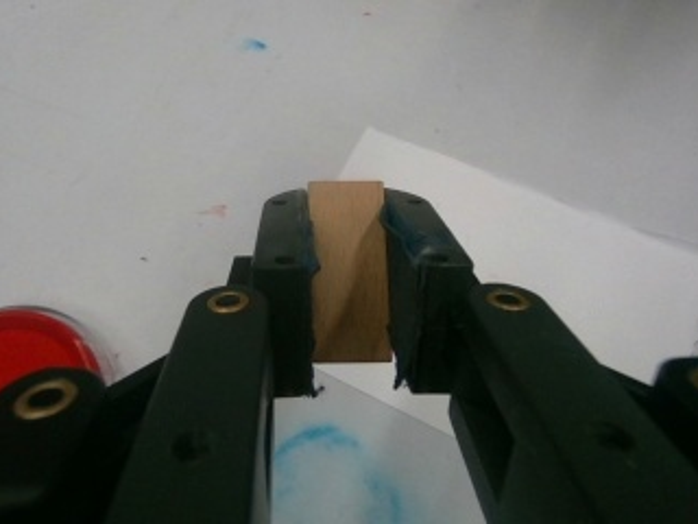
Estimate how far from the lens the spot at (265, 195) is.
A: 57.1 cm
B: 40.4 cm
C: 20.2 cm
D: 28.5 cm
C: 20.2 cm
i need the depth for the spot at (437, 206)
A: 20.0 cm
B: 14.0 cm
A: 20.0 cm
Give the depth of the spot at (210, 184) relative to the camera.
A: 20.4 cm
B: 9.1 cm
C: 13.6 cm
A: 20.4 cm
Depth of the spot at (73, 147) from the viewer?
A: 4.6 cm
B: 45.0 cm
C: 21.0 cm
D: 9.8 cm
C: 21.0 cm
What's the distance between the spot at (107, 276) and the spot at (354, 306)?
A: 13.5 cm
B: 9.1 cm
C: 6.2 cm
A: 13.5 cm
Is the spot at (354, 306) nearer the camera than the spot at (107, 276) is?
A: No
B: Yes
B: Yes
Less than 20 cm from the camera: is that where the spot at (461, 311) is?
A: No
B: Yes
B: Yes
